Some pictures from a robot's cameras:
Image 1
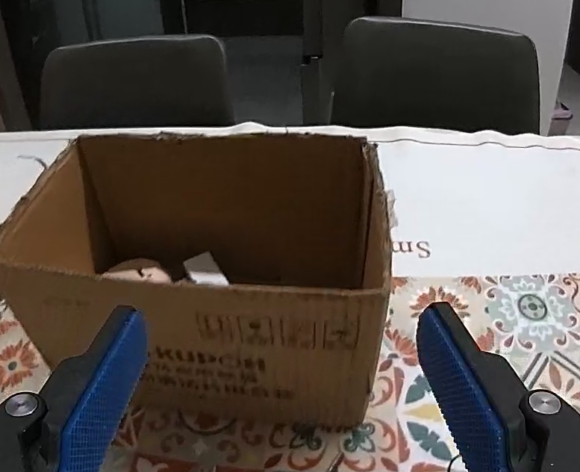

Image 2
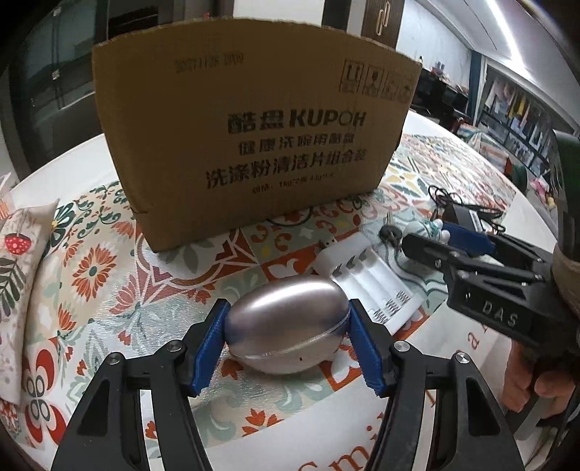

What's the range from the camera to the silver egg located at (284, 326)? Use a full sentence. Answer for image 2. Relative to the camera, the silver egg located at (284, 326) sits at a depth of 0.090 metres.
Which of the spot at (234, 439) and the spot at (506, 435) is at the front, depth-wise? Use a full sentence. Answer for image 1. The spot at (234, 439) and the spot at (506, 435) differ in depth, and the closer of them is the spot at (506, 435).
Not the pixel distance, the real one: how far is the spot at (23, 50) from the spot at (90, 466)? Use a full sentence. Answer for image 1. Going straight from the spot at (23, 50) to the spot at (90, 466) covers 1.931 metres.
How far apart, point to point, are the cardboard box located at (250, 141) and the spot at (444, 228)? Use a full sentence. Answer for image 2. Measured point to point, the cardboard box located at (250, 141) and the spot at (444, 228) are 0.173 metres apart.
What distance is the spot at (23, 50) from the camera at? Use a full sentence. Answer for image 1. Measured from the camera, the spot at (23, 50) is 1.515 metres away.
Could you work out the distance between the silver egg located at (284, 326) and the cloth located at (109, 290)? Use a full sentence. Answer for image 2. distance from the silver egg located at (284, 326) to the cloth located at (109, 290) is roughly 0.138 metres
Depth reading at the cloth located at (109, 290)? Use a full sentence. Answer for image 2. Seen from the camera, the cloth located at (109, 290) lies at a depth of 0.126 metres.
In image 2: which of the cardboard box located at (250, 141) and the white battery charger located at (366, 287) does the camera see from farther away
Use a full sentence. As for the cardboard box located at (250, 141) and the white battery charger located at (366, 287), the farther away is the white battery charger.
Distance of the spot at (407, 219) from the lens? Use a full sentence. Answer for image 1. Judging by eye, the spot at (407, 219) is 0.477 metres from the camera.
